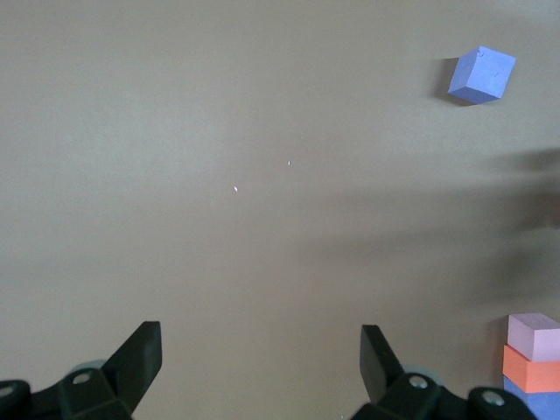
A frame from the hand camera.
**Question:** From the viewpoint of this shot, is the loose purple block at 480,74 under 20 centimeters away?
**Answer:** No.

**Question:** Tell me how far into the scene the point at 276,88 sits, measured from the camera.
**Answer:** 56.1 centimeters.

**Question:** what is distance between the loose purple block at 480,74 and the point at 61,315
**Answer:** 80.8 centimeters.

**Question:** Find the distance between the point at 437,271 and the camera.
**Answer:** 61.4 centimeters.

